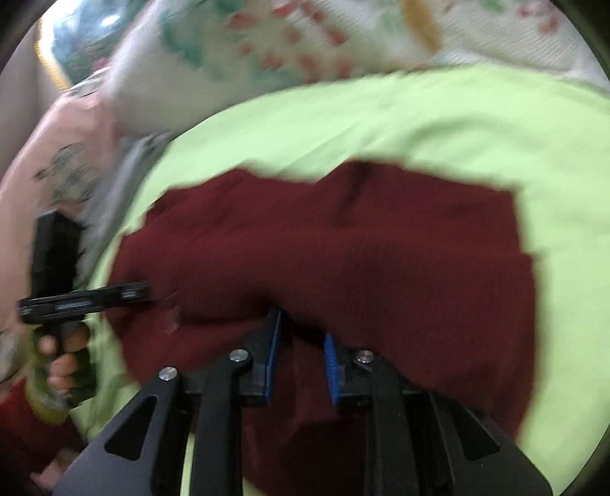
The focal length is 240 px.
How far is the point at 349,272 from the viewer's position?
0.114 metres

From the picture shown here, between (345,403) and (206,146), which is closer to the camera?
(345,403)

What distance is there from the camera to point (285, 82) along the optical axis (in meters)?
0.328

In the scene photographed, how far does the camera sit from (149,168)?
467 millimetres

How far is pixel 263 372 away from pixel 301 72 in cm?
40.9

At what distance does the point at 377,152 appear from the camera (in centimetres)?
19.5

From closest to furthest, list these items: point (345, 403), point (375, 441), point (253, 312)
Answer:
point (375, 441) < point (345, 403) < point (253, 312)

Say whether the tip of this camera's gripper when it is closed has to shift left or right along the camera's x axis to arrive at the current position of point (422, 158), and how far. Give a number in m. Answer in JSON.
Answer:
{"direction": "right", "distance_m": 0.098}

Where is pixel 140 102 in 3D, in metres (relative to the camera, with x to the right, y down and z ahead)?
(-0.426, -0.392, 0.405)

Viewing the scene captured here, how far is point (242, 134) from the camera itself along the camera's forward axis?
1.086ft

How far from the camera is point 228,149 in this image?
33.2 cm

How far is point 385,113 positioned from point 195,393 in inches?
10.91

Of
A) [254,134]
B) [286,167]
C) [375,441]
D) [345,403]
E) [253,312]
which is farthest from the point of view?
[254,134]

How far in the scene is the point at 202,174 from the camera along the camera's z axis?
13.10 inches

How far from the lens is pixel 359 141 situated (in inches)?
8.39

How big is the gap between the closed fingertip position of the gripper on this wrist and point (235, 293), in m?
0.044

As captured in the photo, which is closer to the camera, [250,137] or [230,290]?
[230,290]

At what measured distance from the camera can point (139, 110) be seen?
0.431 metres

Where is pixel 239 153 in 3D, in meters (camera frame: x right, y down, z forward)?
(-0.093, -0.143, 0.308)

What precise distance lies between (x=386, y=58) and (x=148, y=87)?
52.1 cm

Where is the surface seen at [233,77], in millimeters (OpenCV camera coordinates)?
(-132, -325, 333)

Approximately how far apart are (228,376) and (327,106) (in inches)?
12.41

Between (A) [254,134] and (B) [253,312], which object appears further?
(A) [254,134]

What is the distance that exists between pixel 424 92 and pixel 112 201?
66.4cm

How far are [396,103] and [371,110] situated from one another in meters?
0.031

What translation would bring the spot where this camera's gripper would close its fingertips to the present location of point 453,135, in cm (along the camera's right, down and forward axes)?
(12.9, -14.0, 2.9)

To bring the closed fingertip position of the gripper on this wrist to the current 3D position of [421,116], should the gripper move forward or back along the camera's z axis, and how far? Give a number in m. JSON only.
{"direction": "forward", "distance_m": 0.052}
